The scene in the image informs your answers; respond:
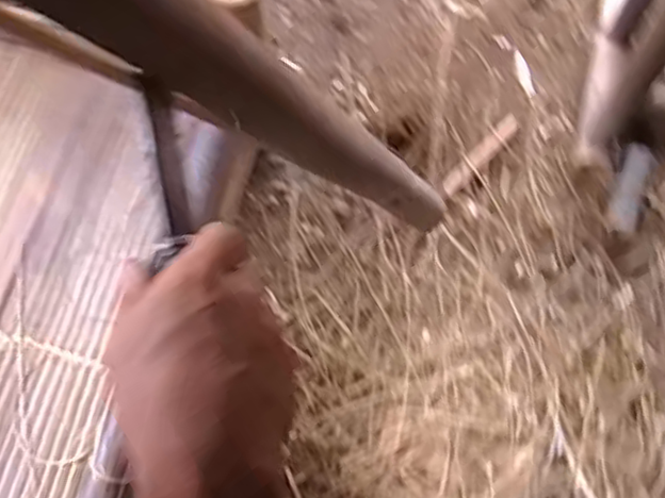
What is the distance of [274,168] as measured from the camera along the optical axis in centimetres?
150.1

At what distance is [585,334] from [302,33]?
882mm

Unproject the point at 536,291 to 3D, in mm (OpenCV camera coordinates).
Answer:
(407, 84, 1395)

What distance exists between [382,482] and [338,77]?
834 mm

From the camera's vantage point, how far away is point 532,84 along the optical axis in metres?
1.52

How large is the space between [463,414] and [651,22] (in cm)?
73.2

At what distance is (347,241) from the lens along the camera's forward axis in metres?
1.44

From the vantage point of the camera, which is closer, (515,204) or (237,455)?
(237,455)

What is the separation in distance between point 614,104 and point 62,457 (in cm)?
108.4

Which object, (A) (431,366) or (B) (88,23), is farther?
(A) (431,366)

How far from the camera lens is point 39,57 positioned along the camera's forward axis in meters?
1.24

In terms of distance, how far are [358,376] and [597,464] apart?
0.47 meters

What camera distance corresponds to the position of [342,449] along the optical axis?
1298 mm

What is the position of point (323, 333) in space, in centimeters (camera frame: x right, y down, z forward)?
(-1.4, 16.1, 137.5)

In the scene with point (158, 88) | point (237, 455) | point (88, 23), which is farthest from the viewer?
point (158, 88)

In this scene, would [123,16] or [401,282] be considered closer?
[123,16]

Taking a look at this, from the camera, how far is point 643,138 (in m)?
1.43

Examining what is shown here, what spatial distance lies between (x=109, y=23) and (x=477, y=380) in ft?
3.57

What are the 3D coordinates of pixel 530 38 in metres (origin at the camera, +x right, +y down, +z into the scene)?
(0.448, -0.475, 1.577)

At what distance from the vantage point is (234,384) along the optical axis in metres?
0.30

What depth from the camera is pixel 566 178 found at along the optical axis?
146.5cm

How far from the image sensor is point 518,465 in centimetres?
125.1

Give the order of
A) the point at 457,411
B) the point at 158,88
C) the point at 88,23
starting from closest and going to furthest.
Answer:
the point at 88,23 < the point at 158,88 < the point at 457,411
